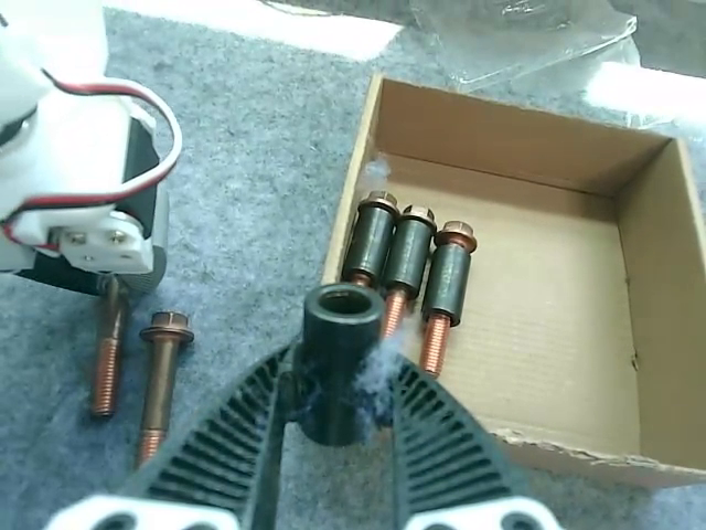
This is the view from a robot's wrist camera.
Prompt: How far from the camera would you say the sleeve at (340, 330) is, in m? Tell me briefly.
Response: The depth of the sleeve at (340, 330) is 0.103 meters.

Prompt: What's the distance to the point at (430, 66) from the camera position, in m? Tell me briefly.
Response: In this image, the depth of the point at (430, 66) is roughly 0.318 meters.

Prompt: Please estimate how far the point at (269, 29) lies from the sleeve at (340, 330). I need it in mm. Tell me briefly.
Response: Going straight from the point at (269, 29) to the sleeve at (340, 330) covers 274 millimeters.

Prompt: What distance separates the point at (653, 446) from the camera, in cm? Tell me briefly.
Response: The camera is separated from the point at (653, 446) by 20.6 centimeters.

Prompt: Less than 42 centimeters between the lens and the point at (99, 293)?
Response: yep

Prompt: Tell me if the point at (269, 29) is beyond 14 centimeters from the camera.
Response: yep

